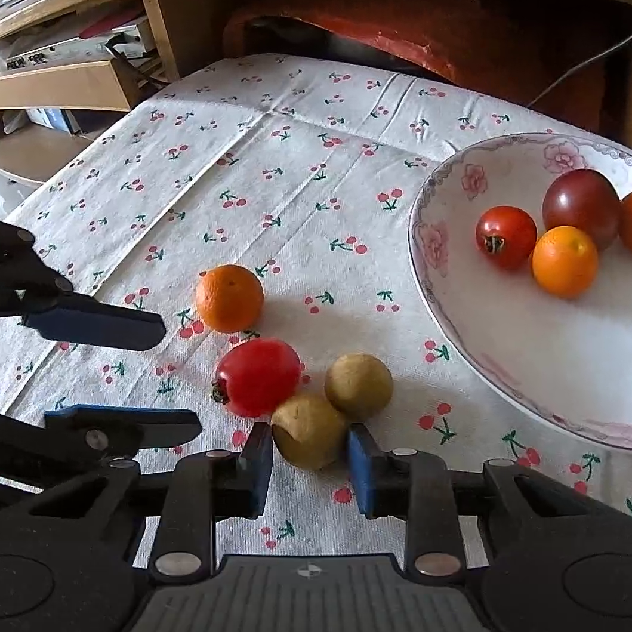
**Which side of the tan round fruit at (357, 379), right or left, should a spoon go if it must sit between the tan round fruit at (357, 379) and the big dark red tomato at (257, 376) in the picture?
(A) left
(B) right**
A

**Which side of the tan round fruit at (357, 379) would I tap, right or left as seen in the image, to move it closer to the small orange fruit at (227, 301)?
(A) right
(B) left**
A

